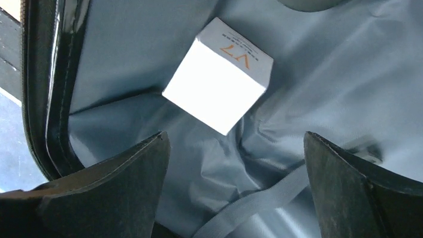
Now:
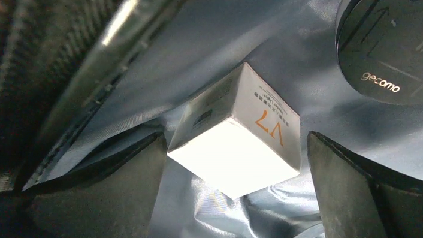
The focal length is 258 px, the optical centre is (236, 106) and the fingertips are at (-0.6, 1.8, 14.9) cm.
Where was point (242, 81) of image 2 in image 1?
[209, 25]
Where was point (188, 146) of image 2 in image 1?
[174, 78]
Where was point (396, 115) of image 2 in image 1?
[332, 23]
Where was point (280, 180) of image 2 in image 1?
[253, 103]
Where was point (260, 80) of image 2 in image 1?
[229, 28]
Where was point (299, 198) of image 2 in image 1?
[284, 137]
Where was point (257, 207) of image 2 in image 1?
[253, 156]
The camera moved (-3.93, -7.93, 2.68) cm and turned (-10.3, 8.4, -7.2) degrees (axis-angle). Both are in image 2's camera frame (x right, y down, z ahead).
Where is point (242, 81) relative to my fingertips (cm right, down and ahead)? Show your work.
Same point in image 1: (209, 25)
Lens distortion: small
Corrected for the turn = (209, 25) rotated by (10.3, -8.4, 7.2) degrees = (181, -38)
Disparity in y = -38 − 81 = -119 px
Pixels from centre = -38 − 106 = -144 px
Depth = (focal length × move down − pixels from centre × move ahead) / disparity = (258 × (-7.93) − (-144) × 2.68) / (-119) = (-2045.94 − (-385.92)) / (-119) = -1660.02 / (-119) = 13.9 cm
Right of the camera = (x − centre x) × depth / focal length = (242 − 236) × 13.9 / 258 = 0.3 cm
Down from the camera = (y − centre y) × depth / focal length = (81 − 106) × 13.9 / 258 = -1.3 cm
Offset = (right, down, depth) − fingertips = (0.3, -1.3, 13.9) − (-0.6, 1.8, 14.9) = (0.9, -3.1, -1.0) cm
Would the fingertips close on that exact spot? no
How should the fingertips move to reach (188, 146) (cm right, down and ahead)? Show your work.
Same point in image 1: (174, 78)
Lens distortion: small
Corrected for the turn = (174, 78) rotated by (10.3, -8.4, 7.2) degrees = (136, 16)
Disparity in y = 16 − 146 = -130 px
Pixels from centre = 16 − 106 = -90 px
Depth = (focal length × move down − pixels from centre × move ahead) / disparity = (258 × (-7.93) − (-90) × 2.68) / (-130) = (-2045.94 − (-241.2)) / (-130) = -1804.74 / (-130) = 13.9 cm
Right of the camera = (x − centre x) × depth / focal length = (188 − 236) × 13.9 / 258 = -2.6 cm
Down from the camera = (y − centre y) × depth / focal length = (146 − 106) × 13.9 / 258 = 2.2 cm
Offset = (right, down, depth) − fingertips = (-2.6, 2.2, 13.9) − (-0.6, 1.8, 14.9) = (-2.0, 0.4, -1.0) cm
Would the fingertips close on that exact spot? yes
